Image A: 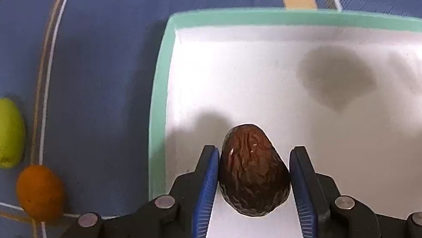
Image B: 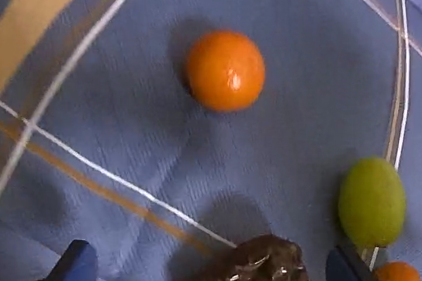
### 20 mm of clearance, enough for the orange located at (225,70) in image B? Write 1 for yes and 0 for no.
0

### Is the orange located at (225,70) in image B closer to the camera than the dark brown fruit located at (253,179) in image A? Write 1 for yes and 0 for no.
0

